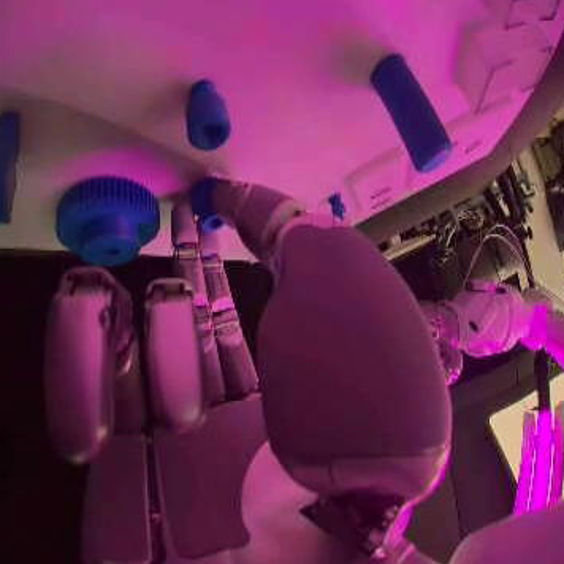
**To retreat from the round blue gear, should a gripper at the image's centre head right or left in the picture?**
Right

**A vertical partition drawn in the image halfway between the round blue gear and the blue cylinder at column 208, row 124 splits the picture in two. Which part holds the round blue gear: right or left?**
Left

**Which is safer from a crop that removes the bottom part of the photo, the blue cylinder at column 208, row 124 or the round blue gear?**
The blue cylinder

